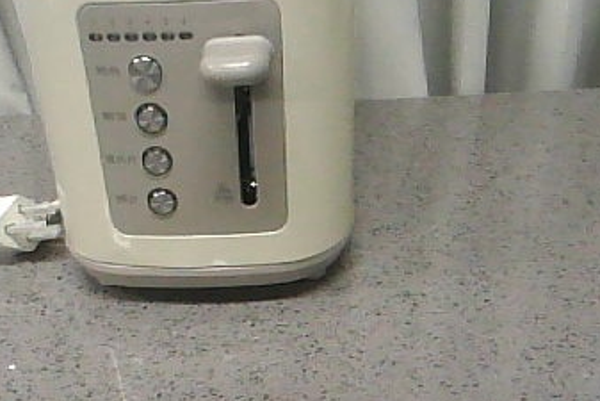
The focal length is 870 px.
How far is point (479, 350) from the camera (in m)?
0.402
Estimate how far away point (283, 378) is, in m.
0.392
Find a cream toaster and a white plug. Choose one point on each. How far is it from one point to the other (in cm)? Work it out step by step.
Cream toaster: pixel (187, 18), depth ≈ 35.1 cm
White plug: pixel (16, 223), depth ≈ 47.0 cm
Offset in the image plane ≈ 12.7 cm
Depth offset = 47.0 − 35.1 = 11.9 cm
Distance = √(offset in the image plane² + depth offset²) = √(12.7² + 11.9²) = 17.4 cm
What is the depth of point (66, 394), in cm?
39.0
